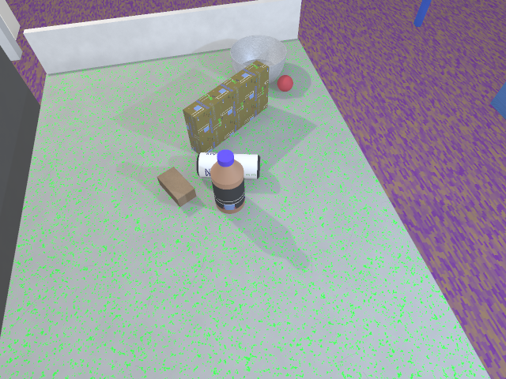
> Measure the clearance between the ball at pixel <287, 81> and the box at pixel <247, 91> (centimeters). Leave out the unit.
6
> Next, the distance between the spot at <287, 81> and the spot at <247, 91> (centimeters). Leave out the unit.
16
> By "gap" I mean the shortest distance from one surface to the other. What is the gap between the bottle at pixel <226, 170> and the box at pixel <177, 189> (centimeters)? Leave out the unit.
4
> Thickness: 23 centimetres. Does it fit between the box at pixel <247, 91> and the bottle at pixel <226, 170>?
no
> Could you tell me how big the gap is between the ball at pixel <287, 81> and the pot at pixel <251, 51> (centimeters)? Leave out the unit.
1
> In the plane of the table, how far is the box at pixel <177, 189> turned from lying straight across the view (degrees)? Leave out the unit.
49
